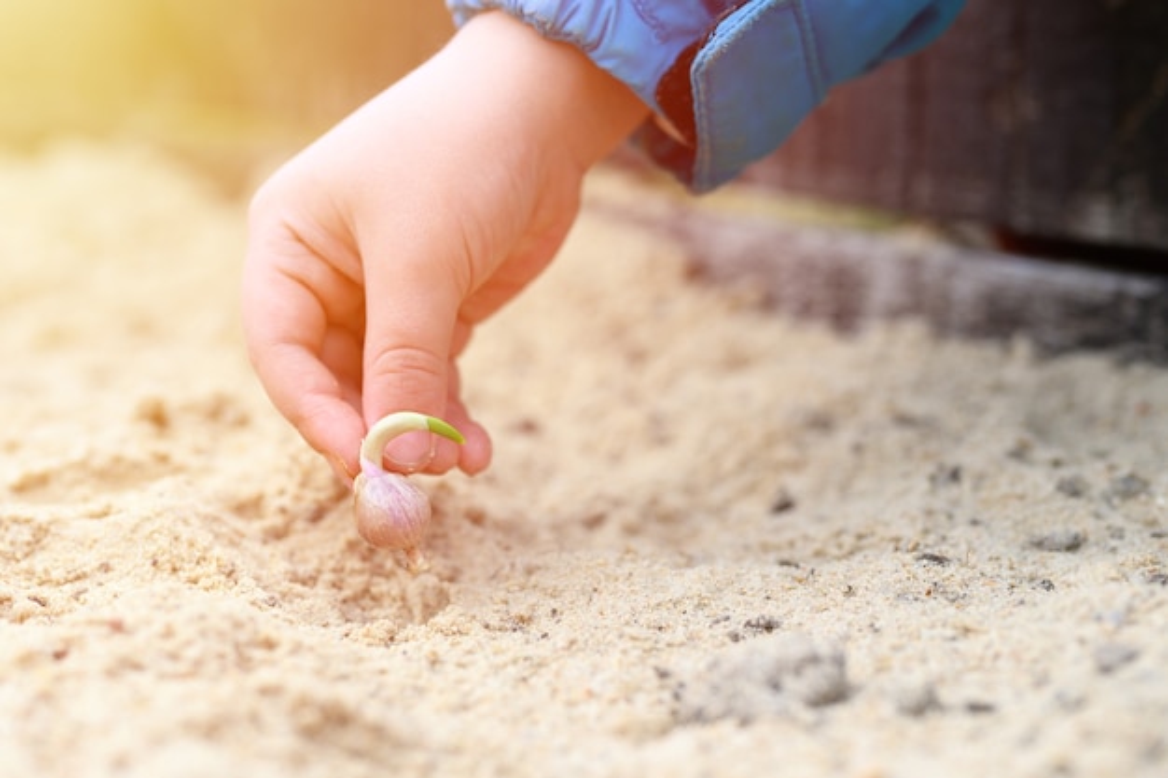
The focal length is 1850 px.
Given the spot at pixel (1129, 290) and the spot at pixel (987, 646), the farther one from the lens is the spot at pixel (1129, 290).
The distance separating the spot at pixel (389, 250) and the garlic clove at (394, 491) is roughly 4.6 centimetres.
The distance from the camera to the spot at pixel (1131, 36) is 46.5 centimetres.
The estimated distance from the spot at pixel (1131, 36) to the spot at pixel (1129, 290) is 6.5 centimetres.
